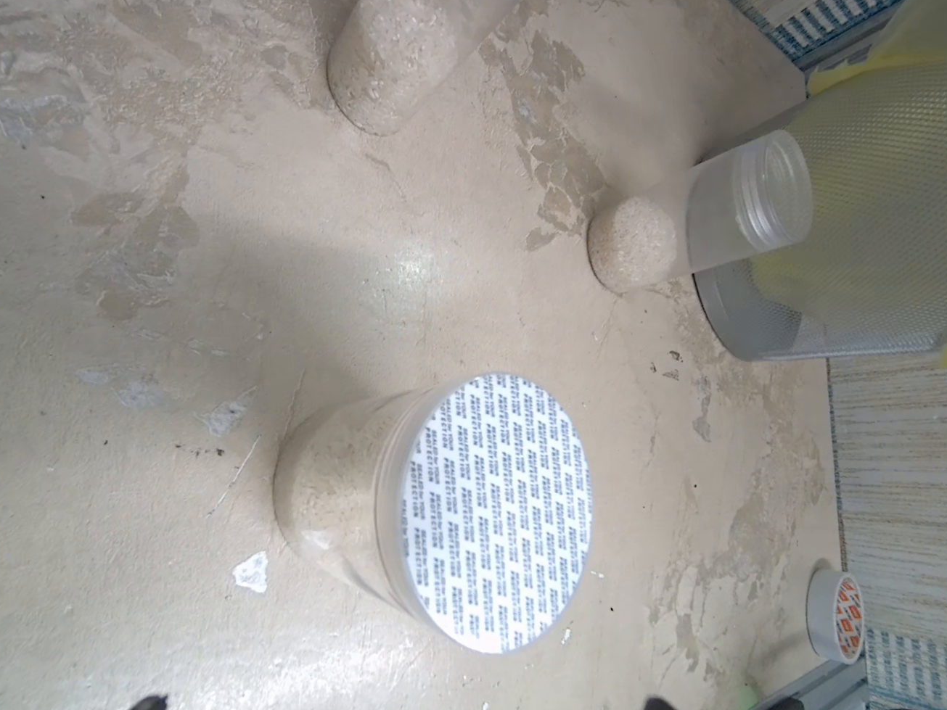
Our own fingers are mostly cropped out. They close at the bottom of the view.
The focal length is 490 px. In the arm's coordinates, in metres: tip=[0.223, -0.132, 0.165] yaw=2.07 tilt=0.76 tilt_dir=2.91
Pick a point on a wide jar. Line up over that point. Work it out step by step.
Wide jar: at (332, 513)
Where the gripper would land: (234, 547)
Error right in the image ≈ 0.019 m
Error up in the image ≈ 0.020 m
Image right, in the arm's axes = (cos(yaw), sin(yaw)) = (cos(2.07), sin(2.07)) = (-0.479, 0.878)
Image up, in the arm's axes = (-sin(yaw), cos(yaw)) = (-0.878, -0.479)
Move = error right × image right + error up × image up = 0.019 × (-0.479, 0.878) + 0.020 × (-0.878, -0.479) = (-0.027, 0.007) m
New position = tip + move = (0.223, -0.132) + (-0.027, 0.007) = (0.196, -0.125) m
Length of the move = √((-0.027)² + 0.007²) = 0.028 m
Lined up already (within 0.02 m)? 0.028 ≥ 0.02, so no
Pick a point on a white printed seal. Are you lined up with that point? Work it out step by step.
White printed seal: at (497, 513)
Where the gripper would land: (234, 547)
Error right in the image ≈ 0.052 m
Error up in the image ≈ 0.024 m
Image right, in the arm's axes = (cos(yaw), sin(yaw)) = (cos(2.07), sin(2.07)) = (-0.479, 0.878)
Image up, in the arm's axes = (-sin(yaw), cos(yaw)) = (-0.878, -0.479)
Move = error right × image right + error up × image up = 0.052 × (-0.479, 0.878) + 0.024 × (-0.878, -0.479) = (-0.046, 0.034) m
New position = tip + move = (0.223, -0.132) + (-0.046, 0.034) = (0.177, -0.098) m
Length of the move = √((-0.046)² + 0.034²) = 0.057 m
Lined up (within 0.02 m)? 0.057 ≥ 0.02, so no
